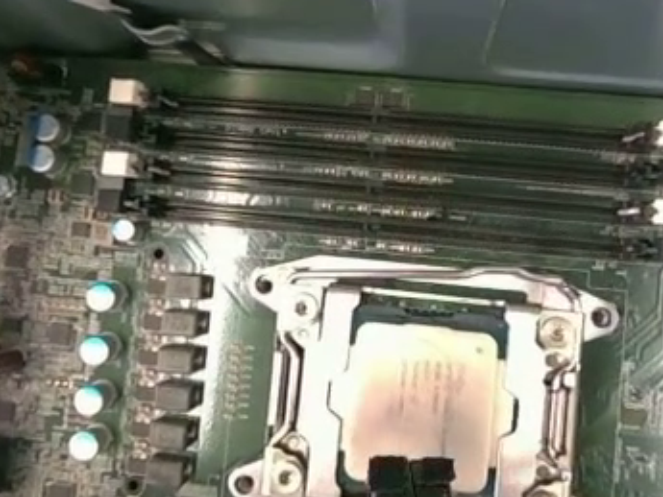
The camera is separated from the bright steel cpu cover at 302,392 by 21.2cm.
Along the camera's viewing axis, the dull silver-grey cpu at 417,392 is 20.6cm out.
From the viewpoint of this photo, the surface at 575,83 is 20.6cm away.
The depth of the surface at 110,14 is 19.2cm.
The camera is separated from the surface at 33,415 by 22.6cm.
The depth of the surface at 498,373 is 20.6cm.
